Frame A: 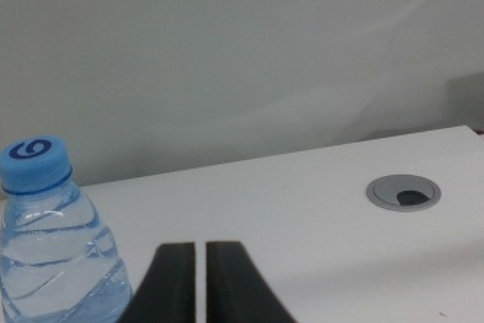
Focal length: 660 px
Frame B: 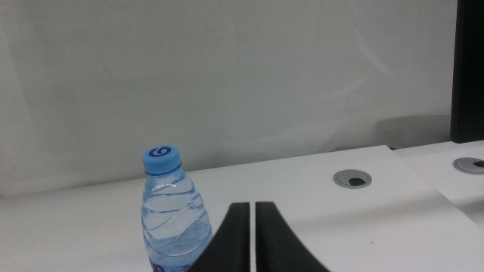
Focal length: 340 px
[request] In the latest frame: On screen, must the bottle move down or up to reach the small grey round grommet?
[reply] up
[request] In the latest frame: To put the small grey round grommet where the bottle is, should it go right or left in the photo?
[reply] left
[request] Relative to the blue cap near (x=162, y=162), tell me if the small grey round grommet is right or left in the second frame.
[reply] right
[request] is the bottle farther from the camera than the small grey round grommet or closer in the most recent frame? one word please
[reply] closer
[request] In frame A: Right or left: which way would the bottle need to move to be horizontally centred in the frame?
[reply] right
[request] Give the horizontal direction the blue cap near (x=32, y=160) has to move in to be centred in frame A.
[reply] right
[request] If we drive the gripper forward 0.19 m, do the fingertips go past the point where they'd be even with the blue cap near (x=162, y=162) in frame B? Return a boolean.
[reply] true
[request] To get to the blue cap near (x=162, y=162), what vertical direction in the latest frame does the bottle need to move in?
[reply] up
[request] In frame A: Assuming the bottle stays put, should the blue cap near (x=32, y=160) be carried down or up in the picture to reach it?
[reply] down
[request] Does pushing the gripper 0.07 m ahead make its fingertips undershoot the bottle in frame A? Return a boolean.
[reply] true
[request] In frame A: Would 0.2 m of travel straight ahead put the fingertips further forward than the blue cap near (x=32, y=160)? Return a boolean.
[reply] true
